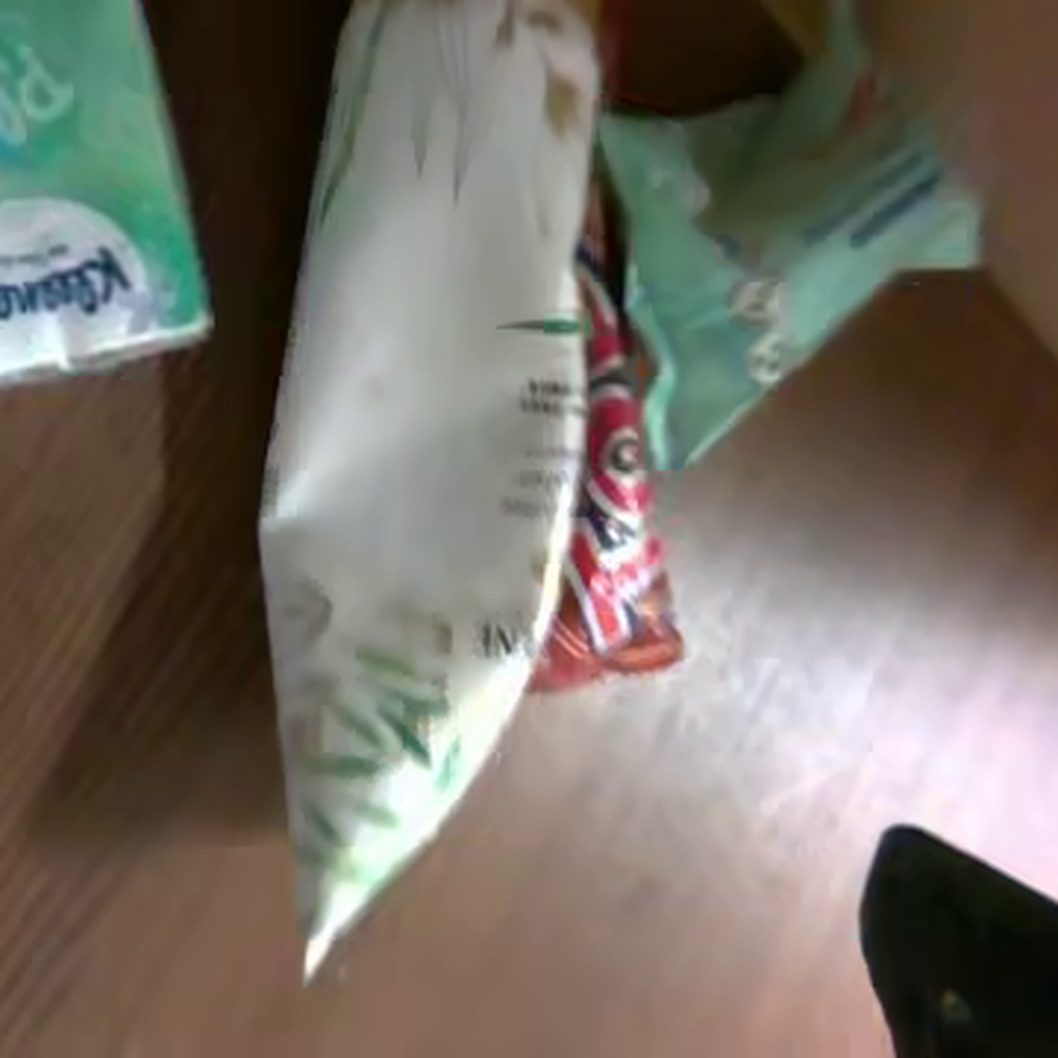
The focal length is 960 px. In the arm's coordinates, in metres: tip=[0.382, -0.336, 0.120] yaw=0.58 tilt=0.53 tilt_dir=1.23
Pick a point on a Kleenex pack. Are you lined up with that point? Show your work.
Kleenex pack: at (4, 192)
Going straight down, the gripper lands at: (149, 623)
Gap right in the picture ≈ -0.028 m
Gap up in the picture ≈ 0.081 m
Picture right, in the arm's axes = (cos(yaw), sin(yaw)) = (cos(0.58), sin(0.58)) = (0.836, 0.548)
Picture up, in the arm's axes = (-sin(yaw), cos(yaw)) = (-0.548, 0.836)
Move = gap right * picture right + gap up * picture up = -0.028 * (0.836, 0.548) + 0.081 * (-0.548, 0.836) = (-0.068, 0.052) m
New position = tip + move = (0.382, -0.336) + (-0.068, 0.052) = (0.314, -0.284) m
Length of the move = sqrt((-0.068)^2 + 0.052^2) = 0.086 m
Lined up (within 0.02 m)? 0.086 >= 0.02, so no
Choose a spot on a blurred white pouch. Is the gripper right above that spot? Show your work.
Blurred white pouch: at (415, 468)
Going straight down, the gripper lands at: (149, 623)
Gap right in the picture ≈ 0.042 m
Gap up in the picture ≈ 0.036 m
Picture right, in the arm's axes = (cos(yaw), sin(yaw)) = (cos(0.58), sin(0.58)) = (0.836, 0.548)
Picture up, in the arm's axes = (-sin(yaw), cos(yaw)) = (-0.548, 0.836)
Move = gap right * picture right + gap up * picture up = 0.042 * (0.836, 0.548) + 0.036 * (-0.548, 0.836) = (0.015, 0.053) m
New position = tip + move = (0.382, -0.336) + (0.015, 0.053) = (0.397, -0.283) m
Length of the move = sqrt(0.015^2 + 0.053^2) = 0.055 m
Lined up (within 0.02 m)? 0.055 >= 0.02, so no
